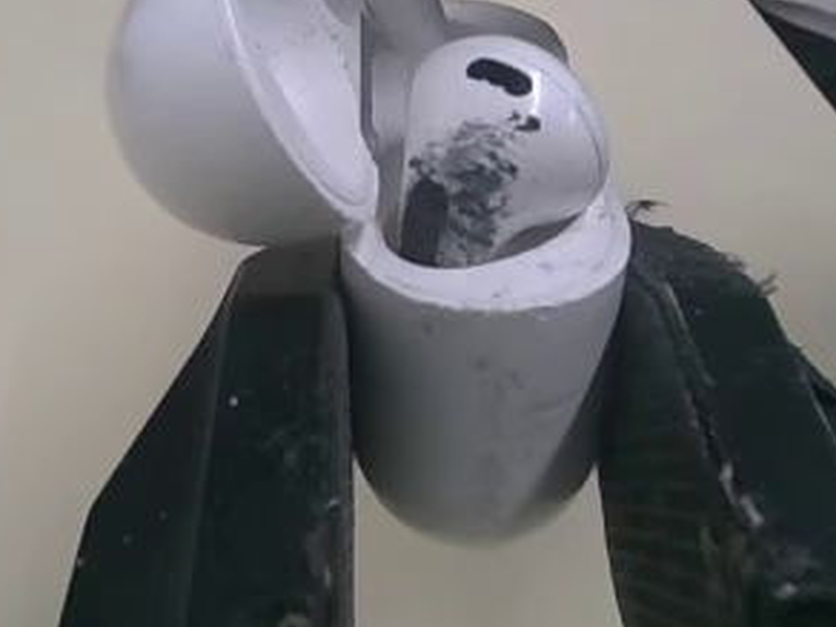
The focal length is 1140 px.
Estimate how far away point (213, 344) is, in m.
0.07
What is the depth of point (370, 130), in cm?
8.4
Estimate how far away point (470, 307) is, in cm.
7.1
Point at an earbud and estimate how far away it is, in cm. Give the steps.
Pixel: (505, 133)
Edge pixels: (403, 149), (609, 159)
Size in pixels = √((609 - 403)² + (159 - 149)²) = 206 px
True size ≈ 1.4 cm
Depth = focal length × true size / size in pixels = 1140 × 1.4 / 206 = 7.7 cm
